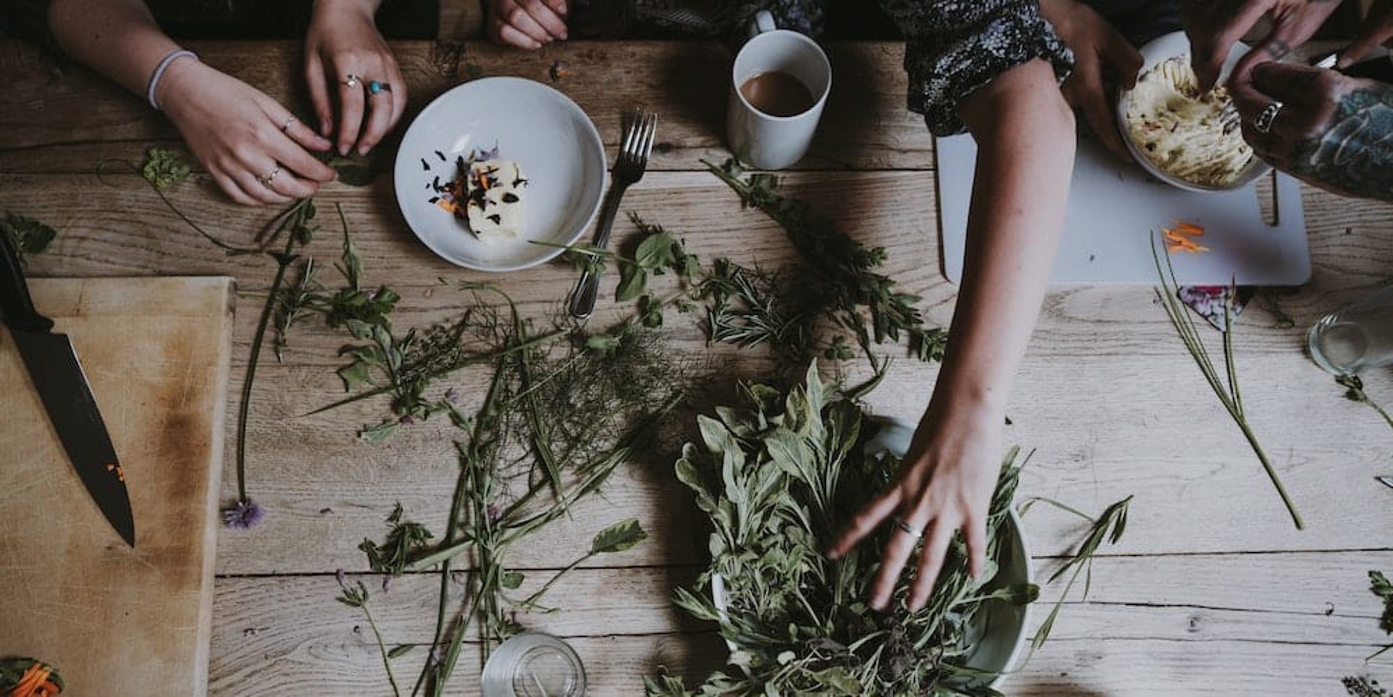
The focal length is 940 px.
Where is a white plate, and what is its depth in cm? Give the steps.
Location: (516, 138)
Endpoints: (393, 177), (605, 163)
Apparent size = sqrt((605 - 393)**2 + (177 - 163)**2) = 212 px
Actual size ~ 18.8 cm
Depth = focal length * actual size / apparent size = 940 * 18.8 / 212 = 83.4 cm
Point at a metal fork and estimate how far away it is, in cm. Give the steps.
Location: (612, 200)
Endpoints: (576, 317), (648, 113)
Apparent size = sqrt((648 - 576)**2 + (317 - 113)**2) = 216 px
Actual size ~ 19.2 cm
Depth = focal length * actual size / apparent size = 940 * 19.2 / 216 = 83.6 cm
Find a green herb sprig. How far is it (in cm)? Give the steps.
Location: (1212, 372)
Endpoints: (1154, 236), (1301, 529)
Apparent size = sqrt((1301 - 1154)**2 + (529 - 236)**2) = 328 px
Actual size ~ 29.2 cm
Depth = focal length * actual size / apparent size = 940 * 29.2 / 328 = 83.7 cm
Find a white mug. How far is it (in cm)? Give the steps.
Location: (768, 127)
Endpoints: (765, 169), (786, 29)
Apparent size = sqrt((786 - 765)**2 + (169 - 29)**2) = 142 px
Actual size ~ 11.9 cm
Depth = focal length * actual size / apparent size = 940 * 11.9 / 142 = 78.8 cm
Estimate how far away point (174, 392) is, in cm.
78.7
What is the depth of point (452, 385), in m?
0.809
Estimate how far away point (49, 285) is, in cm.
79.9
